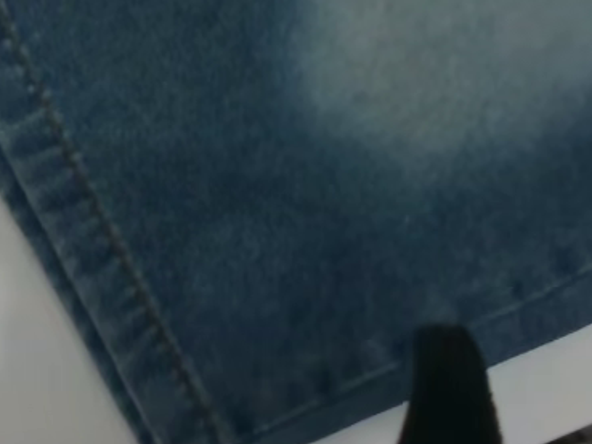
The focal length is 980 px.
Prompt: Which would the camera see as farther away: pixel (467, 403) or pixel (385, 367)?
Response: Pixel (385, 367).

